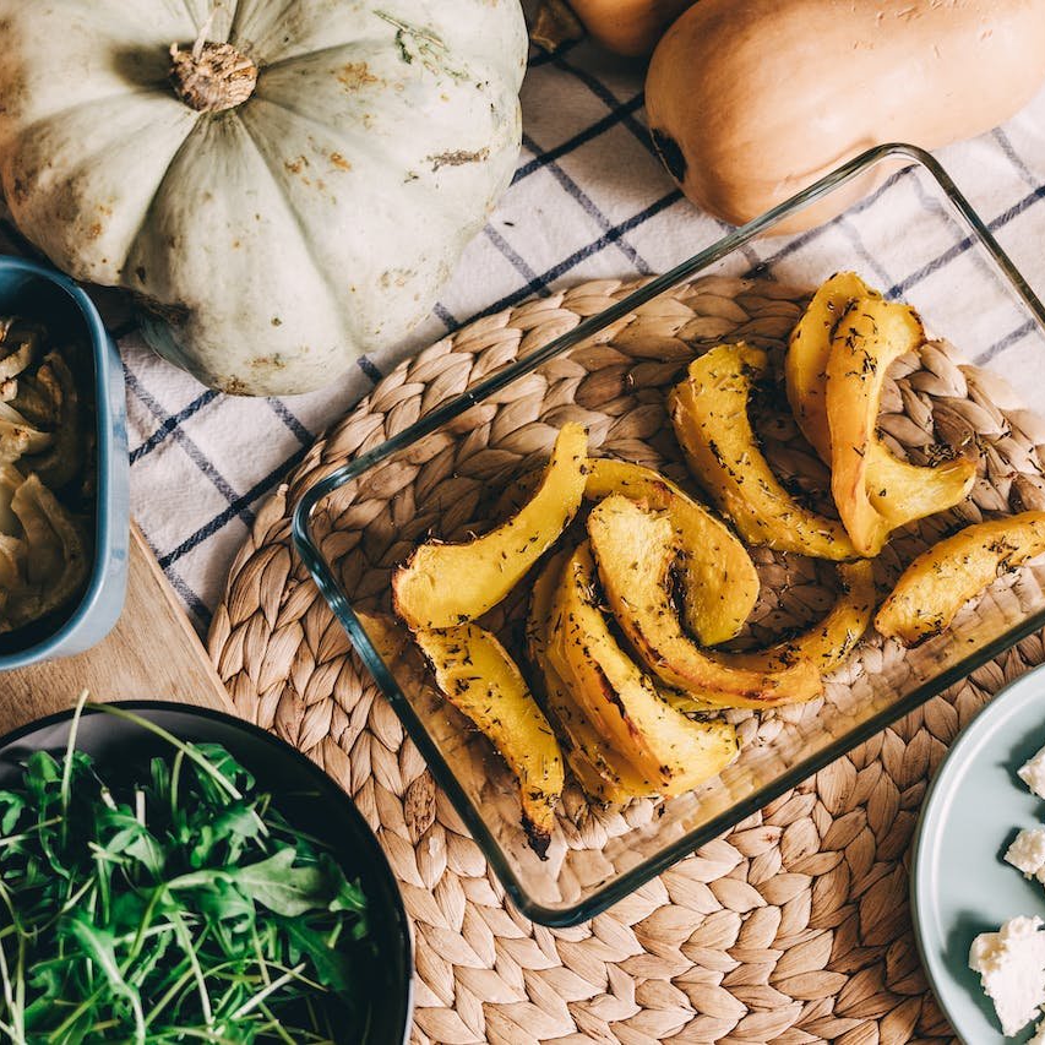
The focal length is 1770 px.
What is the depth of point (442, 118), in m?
0.705
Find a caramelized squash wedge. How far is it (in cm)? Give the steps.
Position in the image: (828, 417)
Edge pixels: (822, 288), (907, 523)
Size in pixels = √((907 - 822)² + (523 - 288)²) = 250 px
Physical size ≈ 10.5 cm
Distance = focal length × physical size / size in pixels = 1770 × 10.5 / 250 = 74.3 cm
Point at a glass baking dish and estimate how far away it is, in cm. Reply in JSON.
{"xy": [864, 703], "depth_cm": 74.6}
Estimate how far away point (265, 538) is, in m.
0.783
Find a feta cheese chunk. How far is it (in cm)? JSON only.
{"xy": [1022, 967], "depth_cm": 74.3}
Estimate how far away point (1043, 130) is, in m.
0.847
